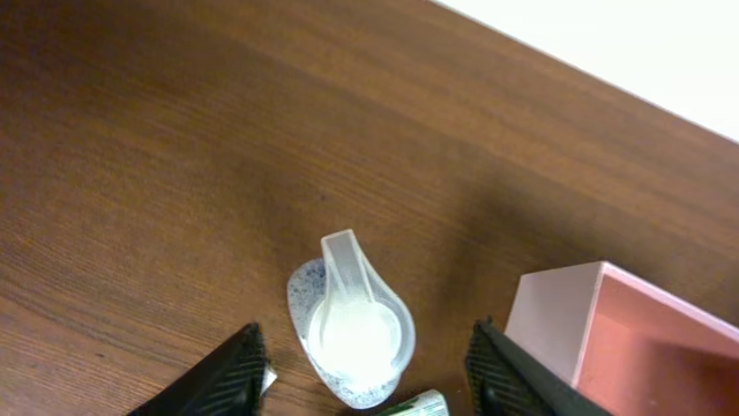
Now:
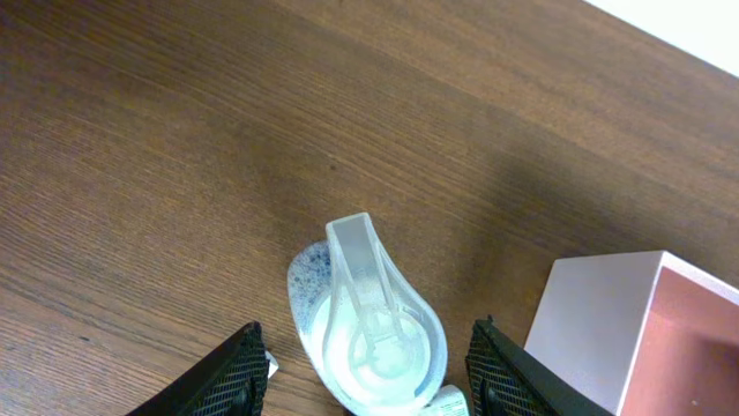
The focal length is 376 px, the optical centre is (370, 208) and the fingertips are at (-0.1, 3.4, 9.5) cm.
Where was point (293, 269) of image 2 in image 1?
[292, 282]
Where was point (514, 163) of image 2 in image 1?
[483, 191]
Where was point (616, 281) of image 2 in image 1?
[568, 289]
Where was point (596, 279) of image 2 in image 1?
[553, 288]
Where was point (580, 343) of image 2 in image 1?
[541, 345]
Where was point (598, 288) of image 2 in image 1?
[555, 296]
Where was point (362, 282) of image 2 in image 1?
[351, 288]
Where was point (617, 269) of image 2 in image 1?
[569, 279]
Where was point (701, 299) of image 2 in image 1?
[644, 305]
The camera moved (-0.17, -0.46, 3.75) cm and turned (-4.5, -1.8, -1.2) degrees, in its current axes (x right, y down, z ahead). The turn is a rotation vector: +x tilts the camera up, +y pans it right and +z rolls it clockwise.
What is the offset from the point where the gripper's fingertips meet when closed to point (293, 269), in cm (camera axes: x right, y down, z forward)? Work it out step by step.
In image 1: (292, 282)
Lens distortion: small
Without the rotation = (292, 282) rotated by (4.5, 1.8, 1.2) degrees = (304, 250)
Parallax in y = 250 - 269 = -19 px
Pixels from centre = 250 - 208 = 42 px
Depth = (focal length × move down - pixels from centre × move ahead) / parallax = (376 × (-0.46) - 42 × 3.75) / (-19) = (-172.96 - 157.5) / (-19) = -330.46 / (-19) = 17.4 cm
Right of the camera = (x - centre x) × depth / focal length = (293 - 370) × 17.4 / 376 = -3.6 cm
Down from the camera = (y - centre y) × depth / focal length = (269 - 208) × 17.4 / 376 = 2.8 cm
Offset = (right, down, depth) - fingertips = (-3.6, 2.8, 17.4) - (-0.1, 3.4, 9.5) = (-3.5, -0.6, 7.9) cm
Would the fingertips close on that exact spot? no
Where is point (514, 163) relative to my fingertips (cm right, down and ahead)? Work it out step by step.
In image 1: (483, 191)
Lens distortion: small
Without the rotation = (483, 191) rotated by (4.5, 1.8, 1.2) degrees = (497, 163)
Parallax in x = 497 - 514 = -17 px
Pixels from centre = 497 - 370 = 127 px
Depth = (focal length × move right - pixels from centre × move ahead) / parallax = (376 × (-0.17) - 127 × 3.75) / (-17) = (-63.92 - 476.25) / (-17) = -540.17 / (-17) = 31.8 cm
Right of the camera ≈ 12.3 cm
Down from the camera ≈ -3.9 cm
Offset = (right, down, depth) - fingertips = (12.3, -3.9, 31.8) - (-0.1, 3.4, 9.5) = (12.4, -7.3, 22.3) cm
Would the fingertips close on that exact spot? no
